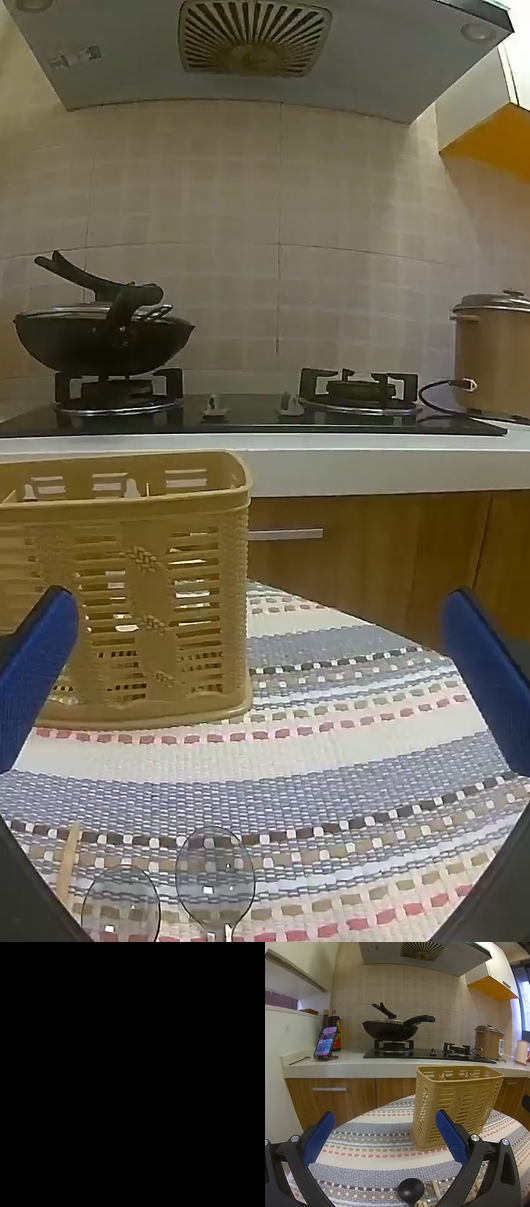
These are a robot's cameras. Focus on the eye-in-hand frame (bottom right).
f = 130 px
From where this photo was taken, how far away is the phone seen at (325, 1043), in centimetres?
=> From where the picture was taken, the phone seen at (325, 1043) is about 43.2 cm away.
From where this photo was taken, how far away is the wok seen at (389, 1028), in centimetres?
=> From where the picture was taken, the wok seen at (389, 1028) is about 56.1 cm away.
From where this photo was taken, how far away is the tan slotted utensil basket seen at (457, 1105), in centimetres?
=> From where the picture was taken, the tan slotted utensil basket seen at (457, 1105) is about 17.7 cm away.
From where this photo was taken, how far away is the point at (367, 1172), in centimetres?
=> From where the picture was taken, the point at (367, 1172) is about 16.4 cm away.
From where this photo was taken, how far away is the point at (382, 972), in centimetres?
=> From where the picture was taken, the point at (382, 972) is about 77.0 cm away.
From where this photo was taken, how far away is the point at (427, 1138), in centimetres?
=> From where the picture was taken, the point at (427, 1138) is about 20.1 cm away.
